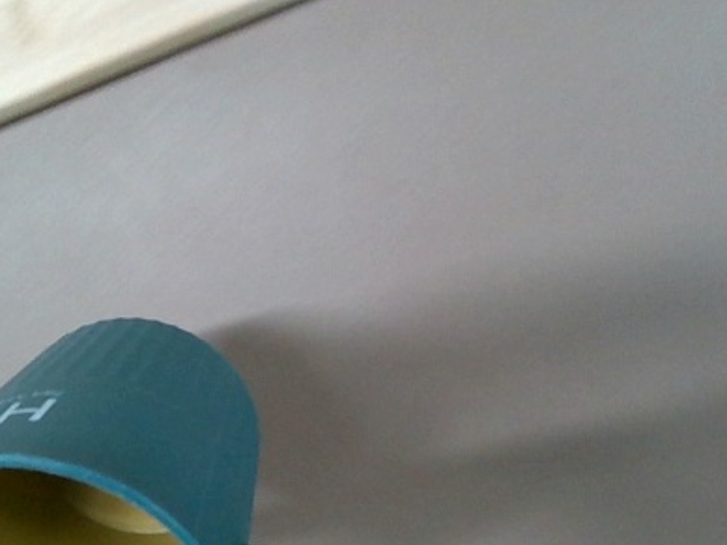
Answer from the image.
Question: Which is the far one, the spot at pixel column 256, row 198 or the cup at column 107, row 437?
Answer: spot at pixel column 256, row 198

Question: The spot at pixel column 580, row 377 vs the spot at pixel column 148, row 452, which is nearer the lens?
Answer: spot at pixel column 148, row 452

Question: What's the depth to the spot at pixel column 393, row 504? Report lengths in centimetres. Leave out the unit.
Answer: 29.5

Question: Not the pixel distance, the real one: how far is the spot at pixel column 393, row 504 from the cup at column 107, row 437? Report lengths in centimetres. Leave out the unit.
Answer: 18.1

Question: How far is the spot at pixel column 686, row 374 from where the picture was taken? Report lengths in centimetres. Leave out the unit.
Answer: 29.2

